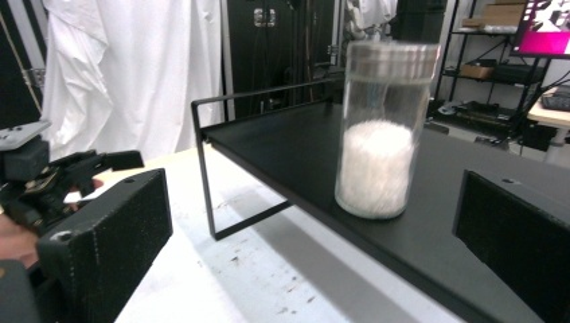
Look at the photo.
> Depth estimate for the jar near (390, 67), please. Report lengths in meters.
0.143m
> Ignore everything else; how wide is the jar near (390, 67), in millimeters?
43mm
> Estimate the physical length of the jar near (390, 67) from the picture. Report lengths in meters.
0.100m
